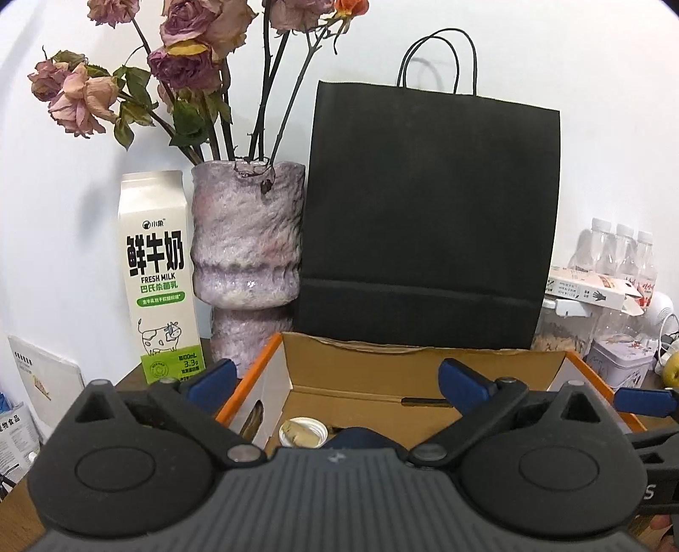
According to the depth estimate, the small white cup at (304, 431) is 24.5 cm from the camera.
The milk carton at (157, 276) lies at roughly 27.7 cm from the camera.
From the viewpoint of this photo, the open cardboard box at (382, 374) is 31.6 cm away.
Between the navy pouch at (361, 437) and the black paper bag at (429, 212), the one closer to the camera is the navy pouch.
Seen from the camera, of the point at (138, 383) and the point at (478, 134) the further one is the point at (138, 383).
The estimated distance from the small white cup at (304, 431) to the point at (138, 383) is 21.5 cm.
